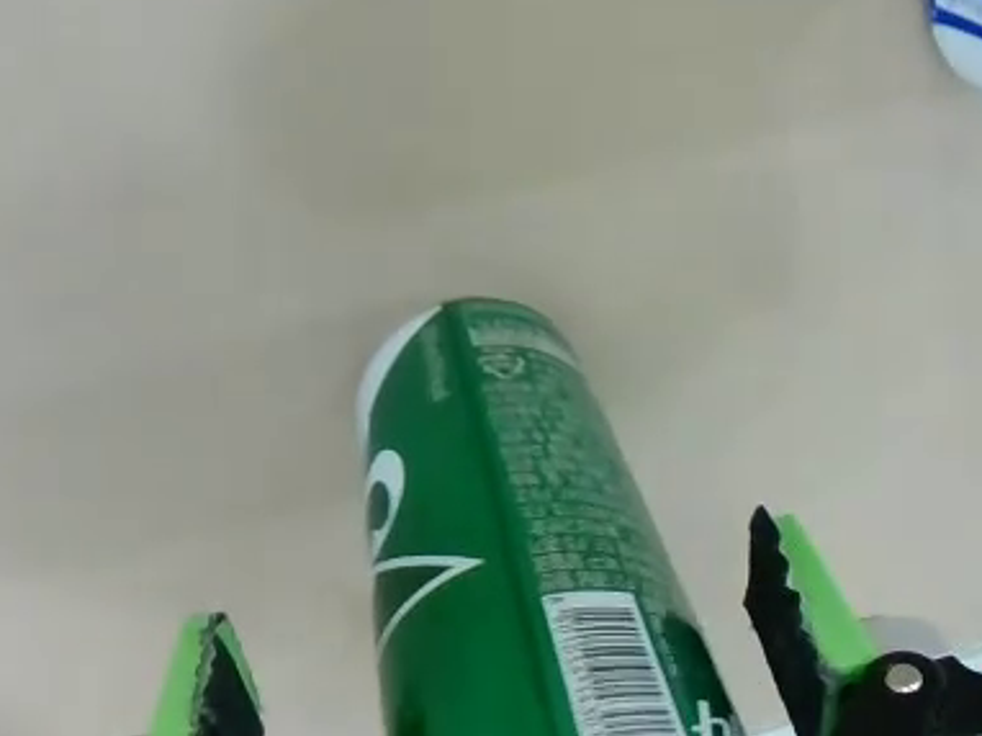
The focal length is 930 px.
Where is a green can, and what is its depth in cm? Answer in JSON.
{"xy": [564, 729], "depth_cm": 10.1}
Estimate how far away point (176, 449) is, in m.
0.22
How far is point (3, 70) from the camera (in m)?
0.17
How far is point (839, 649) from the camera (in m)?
0.10
